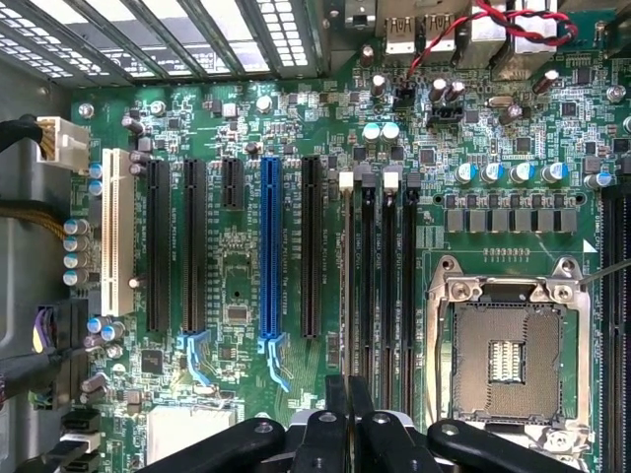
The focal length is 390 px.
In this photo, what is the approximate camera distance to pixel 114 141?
0.21 meters

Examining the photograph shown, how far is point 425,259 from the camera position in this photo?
194 mm

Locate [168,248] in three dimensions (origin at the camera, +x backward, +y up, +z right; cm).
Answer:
(-20.7, -0.4, -7.8)

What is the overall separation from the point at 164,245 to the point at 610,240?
0.726 ft

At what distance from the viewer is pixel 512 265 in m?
0.19

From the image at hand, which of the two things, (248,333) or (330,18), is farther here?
(248,333)

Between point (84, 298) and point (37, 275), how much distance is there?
0.03m

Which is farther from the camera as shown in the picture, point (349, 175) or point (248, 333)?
point (248, 333)

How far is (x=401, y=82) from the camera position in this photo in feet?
0.59

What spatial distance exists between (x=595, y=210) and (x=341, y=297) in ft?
0.42

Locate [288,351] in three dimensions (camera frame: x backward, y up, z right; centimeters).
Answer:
(-20.2, -5.7, -1.4)

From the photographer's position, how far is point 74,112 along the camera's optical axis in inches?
8.42

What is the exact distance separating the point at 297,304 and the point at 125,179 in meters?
0.11

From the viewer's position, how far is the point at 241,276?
0.672 ft

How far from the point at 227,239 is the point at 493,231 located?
0.13 meters

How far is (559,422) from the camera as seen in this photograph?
0.607 feet

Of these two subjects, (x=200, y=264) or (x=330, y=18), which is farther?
(x=200, y=264)

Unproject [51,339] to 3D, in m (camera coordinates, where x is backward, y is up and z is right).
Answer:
(-0.181, -0.046, -0.124)

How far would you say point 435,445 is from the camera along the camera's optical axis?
0.299 feet

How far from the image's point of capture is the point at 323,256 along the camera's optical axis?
0.654 feet

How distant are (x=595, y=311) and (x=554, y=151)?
3.16 inches
